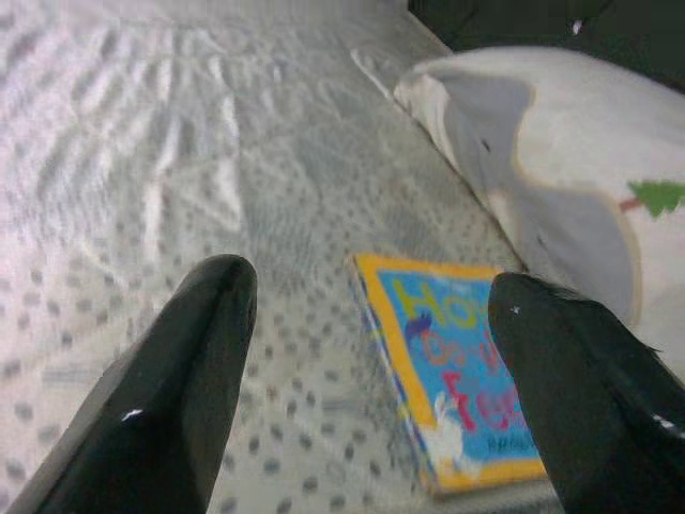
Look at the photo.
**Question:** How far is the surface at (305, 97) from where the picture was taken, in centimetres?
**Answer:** Somewhere near 61 cm.

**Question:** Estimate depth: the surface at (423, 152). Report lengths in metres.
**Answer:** About 0.61 m.

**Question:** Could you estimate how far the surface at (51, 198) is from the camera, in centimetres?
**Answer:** I'd estimate 32 cm.

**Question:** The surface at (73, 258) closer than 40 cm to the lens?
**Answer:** yep

